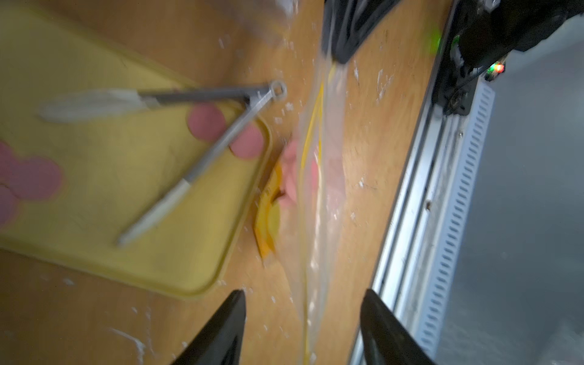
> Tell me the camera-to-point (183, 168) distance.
24.7 cm.
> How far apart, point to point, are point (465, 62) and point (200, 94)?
40.0 cm.
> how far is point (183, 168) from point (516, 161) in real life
55.3 cm.
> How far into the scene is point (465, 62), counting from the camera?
32.7 cm.
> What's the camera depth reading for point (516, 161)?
37.4 cm.
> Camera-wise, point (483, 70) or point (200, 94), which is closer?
Point (200, 94).
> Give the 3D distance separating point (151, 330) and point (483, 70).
55.9 cm.
